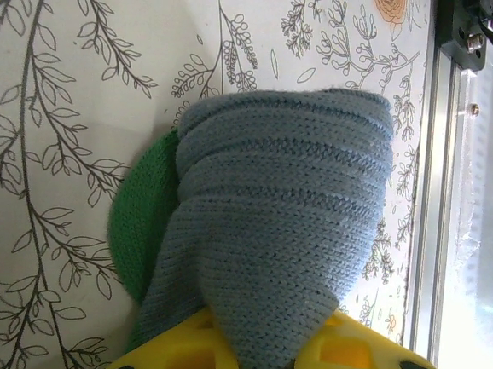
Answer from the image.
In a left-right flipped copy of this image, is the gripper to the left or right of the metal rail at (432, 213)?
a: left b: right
b
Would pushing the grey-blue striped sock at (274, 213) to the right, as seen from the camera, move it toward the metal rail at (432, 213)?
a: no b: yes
b
